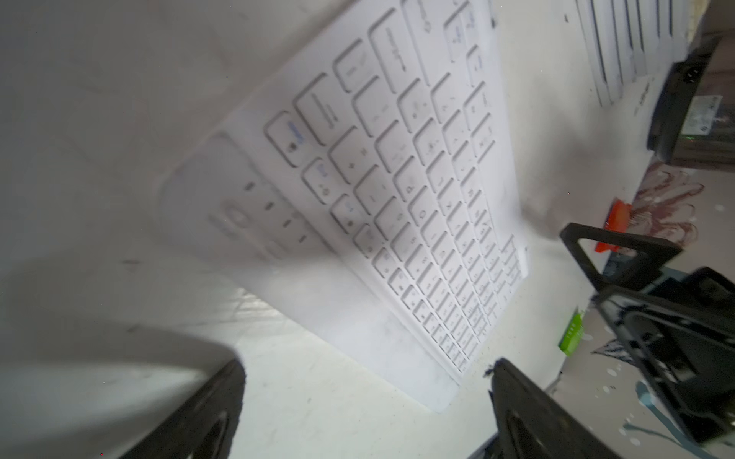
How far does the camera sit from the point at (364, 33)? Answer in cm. 8.5 centimeters
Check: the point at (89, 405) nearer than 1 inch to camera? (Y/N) N
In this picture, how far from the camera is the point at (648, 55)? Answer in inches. 8.2 inches
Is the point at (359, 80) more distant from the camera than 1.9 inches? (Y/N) Y
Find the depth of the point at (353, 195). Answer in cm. 10.3 centimeters
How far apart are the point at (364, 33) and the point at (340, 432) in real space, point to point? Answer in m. 0.177 meters
